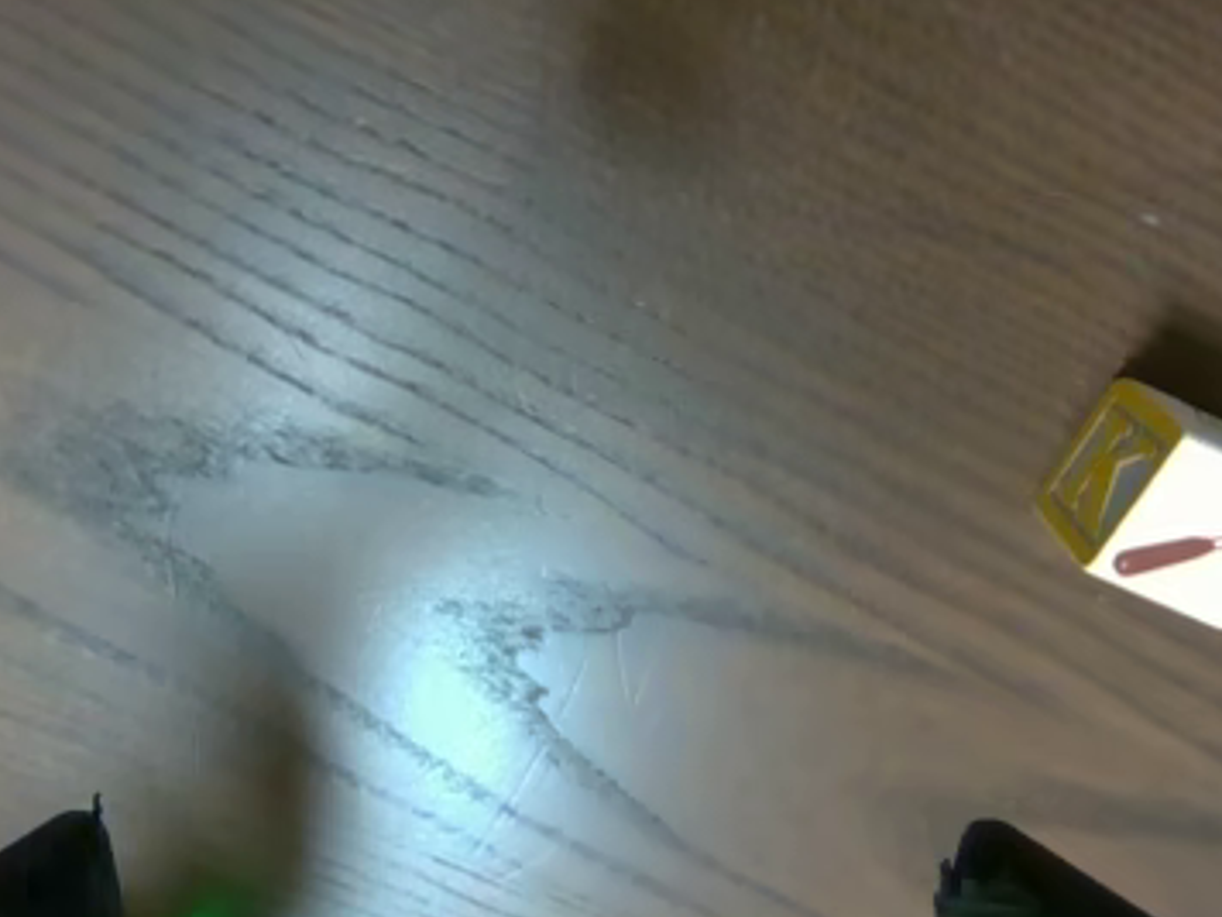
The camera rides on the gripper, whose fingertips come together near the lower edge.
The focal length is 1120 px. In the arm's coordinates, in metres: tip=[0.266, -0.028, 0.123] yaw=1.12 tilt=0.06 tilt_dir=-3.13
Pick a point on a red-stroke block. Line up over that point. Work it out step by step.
Red-stroke block: at (1182, 506)
Spot straight below the gripper: (548, 387)
Error right in the picture ≈ 0.110 m
Error up in the picture ≈ -0.008 m
Picture right, in the arm's axes = (cos(yaw), sin(yaw)) = (cos(1.12), sin(1.12)) = (0.436, 0.900)
Picture up, in the arm's axes = (-sin(yaw), cos(yaw)) = (-0.900, 0.436)
Move = error right × picture right + error up × picture up = 0.110 × (0.436, 0.900) + (-0.008) × (-0.900, 0.436) = (0.055, 0.096) m
Target = tip + move = (0.266, -0.028) + (0.055, 0.096) = (0.321, 0.068) m
Length of the move = √(0.055² + 0.096²) = 0.111 m
Lined up already (within 0.02 m)? 0.111 ≥ 0.02, so no
